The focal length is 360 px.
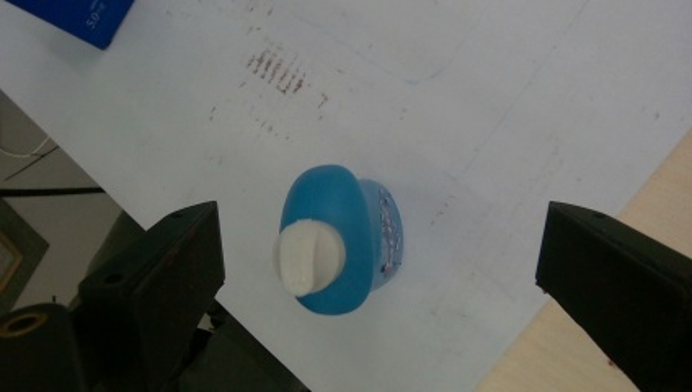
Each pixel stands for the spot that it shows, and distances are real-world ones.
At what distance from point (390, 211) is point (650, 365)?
23.4cm

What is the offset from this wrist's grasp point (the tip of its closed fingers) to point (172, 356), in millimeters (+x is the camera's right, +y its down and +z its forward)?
(-44, 26, -41)

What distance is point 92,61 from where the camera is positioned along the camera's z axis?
454 millimetres

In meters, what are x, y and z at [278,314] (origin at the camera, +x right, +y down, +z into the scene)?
(-0.070, 0.124, 0.368)

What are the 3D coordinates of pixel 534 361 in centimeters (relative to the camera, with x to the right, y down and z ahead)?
(16.3, 14.3, 30.3)

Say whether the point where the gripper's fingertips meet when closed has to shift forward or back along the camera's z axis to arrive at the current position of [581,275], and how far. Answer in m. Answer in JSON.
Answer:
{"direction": "back", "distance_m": 0.032}

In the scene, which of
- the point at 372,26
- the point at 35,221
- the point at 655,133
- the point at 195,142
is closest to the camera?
the point at 655,133

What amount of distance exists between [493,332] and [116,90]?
505mm

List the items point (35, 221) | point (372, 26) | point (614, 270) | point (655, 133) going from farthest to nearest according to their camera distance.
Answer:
point (35, 221)
point (372, 26)
point (655, 133)
point (614, 270)

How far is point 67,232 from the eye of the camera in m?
1.329

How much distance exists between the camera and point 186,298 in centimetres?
7.6

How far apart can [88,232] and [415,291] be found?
140.6 cm

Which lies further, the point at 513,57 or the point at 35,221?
the point at 35,221

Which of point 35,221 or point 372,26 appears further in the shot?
point 35,221

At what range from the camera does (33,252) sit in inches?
53.57

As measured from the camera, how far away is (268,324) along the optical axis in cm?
37.1

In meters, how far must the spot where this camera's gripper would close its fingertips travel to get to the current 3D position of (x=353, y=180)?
0.089

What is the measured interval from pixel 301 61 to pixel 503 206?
25.1cm

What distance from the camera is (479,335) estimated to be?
316 millimetres

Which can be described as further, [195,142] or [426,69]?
[195,142]

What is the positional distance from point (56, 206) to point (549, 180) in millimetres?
1659

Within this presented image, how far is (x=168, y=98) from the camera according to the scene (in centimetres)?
41.9

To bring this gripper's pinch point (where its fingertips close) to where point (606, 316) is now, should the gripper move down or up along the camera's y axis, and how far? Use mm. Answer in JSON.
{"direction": "down", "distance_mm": 19}

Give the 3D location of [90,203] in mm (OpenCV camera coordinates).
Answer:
(-948, 29, 1310)

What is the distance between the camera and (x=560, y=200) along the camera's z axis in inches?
12.07

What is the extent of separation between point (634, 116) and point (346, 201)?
0.274m

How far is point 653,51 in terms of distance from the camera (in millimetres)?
297
